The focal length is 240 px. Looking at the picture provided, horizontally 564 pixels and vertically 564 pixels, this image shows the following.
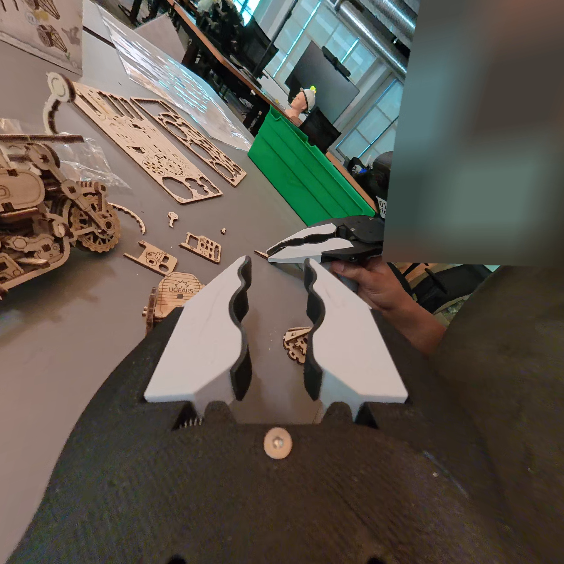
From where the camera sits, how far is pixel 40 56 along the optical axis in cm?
23.3

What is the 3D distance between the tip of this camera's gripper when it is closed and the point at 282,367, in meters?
0.099

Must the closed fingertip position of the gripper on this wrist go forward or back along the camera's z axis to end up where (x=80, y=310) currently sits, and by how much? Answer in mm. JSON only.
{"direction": "back", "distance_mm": 27}

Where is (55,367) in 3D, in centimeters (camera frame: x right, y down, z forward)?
(-10.2, 3.8, 10.6)

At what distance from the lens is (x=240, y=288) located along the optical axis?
10.4 centimetres

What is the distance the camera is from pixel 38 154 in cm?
10.5

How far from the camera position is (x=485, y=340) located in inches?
8.37

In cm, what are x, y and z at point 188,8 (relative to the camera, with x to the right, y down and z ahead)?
(-123.3, -361.9, 312.9)

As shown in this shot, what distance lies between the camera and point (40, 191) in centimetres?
10.7

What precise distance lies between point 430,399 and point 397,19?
6.129m

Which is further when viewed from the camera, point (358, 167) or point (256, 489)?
point (358, 167)

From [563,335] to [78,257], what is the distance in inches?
12.69

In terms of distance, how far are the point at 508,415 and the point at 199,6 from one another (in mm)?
3847

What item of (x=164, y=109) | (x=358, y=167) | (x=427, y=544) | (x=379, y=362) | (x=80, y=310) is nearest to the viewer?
(x=427, y=544)

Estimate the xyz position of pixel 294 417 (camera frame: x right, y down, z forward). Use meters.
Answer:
(0.009, 0.102, 0.177)

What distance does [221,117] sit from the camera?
22.28 inches

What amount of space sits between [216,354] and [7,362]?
9.6cm

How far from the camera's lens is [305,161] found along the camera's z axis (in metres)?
0.458

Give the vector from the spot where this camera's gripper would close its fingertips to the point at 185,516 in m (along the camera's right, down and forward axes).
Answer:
(-0.017, 0.055, -0.112)

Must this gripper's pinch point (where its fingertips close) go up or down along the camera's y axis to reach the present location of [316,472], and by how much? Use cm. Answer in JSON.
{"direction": "down", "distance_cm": 5.1}

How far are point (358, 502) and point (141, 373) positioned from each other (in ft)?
0.202

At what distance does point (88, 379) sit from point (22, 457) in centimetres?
3.1

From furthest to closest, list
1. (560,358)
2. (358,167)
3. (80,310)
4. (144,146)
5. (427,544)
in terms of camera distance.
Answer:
(358,167) → (144,146) → (560,358) → (80,310) → (427,544)

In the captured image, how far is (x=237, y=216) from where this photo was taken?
31.3 cm

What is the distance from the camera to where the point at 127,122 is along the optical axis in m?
0.264

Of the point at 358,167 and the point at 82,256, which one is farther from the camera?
the point at 358,167
